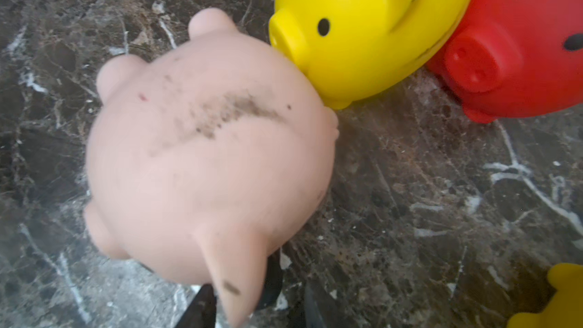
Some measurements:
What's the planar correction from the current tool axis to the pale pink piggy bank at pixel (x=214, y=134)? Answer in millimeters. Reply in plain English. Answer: The gripper should go 17 mm to the left and 60 mm up.
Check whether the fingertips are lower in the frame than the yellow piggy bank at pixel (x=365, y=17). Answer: Yes.
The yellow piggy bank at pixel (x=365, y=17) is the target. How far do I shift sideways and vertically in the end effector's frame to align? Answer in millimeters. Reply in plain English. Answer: Aligning the claw with the yellow piggy bank at pixel (x=365, y=17) in the end effector's frame takes 49 mm to the right and 97 mm up.
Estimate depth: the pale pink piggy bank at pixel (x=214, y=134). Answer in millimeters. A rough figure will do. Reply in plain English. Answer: The depth is 83 mm.
